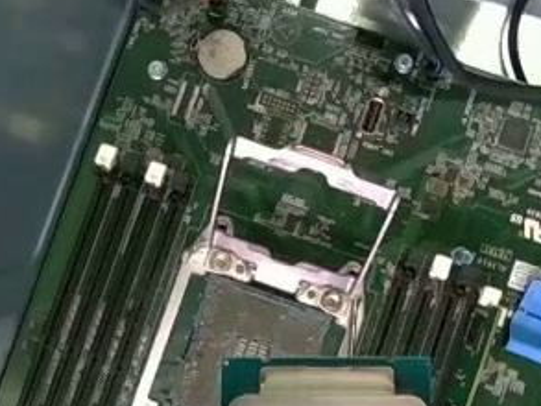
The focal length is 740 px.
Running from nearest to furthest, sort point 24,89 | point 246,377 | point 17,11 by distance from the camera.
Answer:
1. point 246,377
2. point 17,11
3. point 24,89

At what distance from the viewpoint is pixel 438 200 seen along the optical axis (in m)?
0.29

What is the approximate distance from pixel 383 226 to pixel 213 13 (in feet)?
0.36

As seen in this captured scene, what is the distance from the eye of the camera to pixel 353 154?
0.30m

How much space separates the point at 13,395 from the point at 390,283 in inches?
6.16

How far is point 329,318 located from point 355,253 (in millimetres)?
27

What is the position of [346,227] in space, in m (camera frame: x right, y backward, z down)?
(0.030, -0.296, 0.010)

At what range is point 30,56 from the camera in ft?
0.69

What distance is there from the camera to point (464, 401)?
0.29m

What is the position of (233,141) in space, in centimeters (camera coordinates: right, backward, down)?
(-1.5, -29.5, -2.5)

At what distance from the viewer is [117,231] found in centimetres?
29.7

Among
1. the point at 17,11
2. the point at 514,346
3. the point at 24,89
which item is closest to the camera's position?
the point at 17,11

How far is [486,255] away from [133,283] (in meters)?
0.14

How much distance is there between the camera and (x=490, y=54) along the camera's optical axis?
0.31m

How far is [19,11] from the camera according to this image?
19.0cm

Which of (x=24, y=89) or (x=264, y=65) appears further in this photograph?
(x=264, y=65)

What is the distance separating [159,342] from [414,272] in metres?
0.10

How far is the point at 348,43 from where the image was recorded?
0.974 feet

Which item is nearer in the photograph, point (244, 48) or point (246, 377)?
point (246, 377)

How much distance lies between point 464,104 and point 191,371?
0.15 metres

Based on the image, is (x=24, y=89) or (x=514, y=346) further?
(x=514, y=346)

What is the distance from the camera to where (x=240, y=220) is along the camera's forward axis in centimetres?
29.7

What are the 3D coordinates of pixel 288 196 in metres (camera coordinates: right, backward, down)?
(0.008, -0.297, -0.003)
